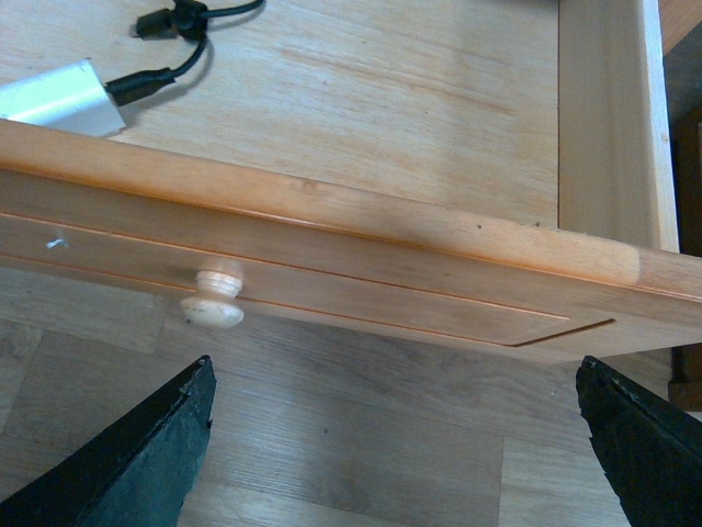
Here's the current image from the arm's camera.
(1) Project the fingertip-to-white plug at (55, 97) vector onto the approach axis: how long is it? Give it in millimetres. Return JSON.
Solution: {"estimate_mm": 132}
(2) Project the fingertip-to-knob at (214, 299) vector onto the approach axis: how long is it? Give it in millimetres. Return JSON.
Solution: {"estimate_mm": 63}
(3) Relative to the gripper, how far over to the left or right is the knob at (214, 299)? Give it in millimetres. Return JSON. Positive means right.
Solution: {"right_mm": -61}
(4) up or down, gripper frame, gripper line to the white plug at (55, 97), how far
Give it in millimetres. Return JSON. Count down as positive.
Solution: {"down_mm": -39}
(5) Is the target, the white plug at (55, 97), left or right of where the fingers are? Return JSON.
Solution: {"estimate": "left"}
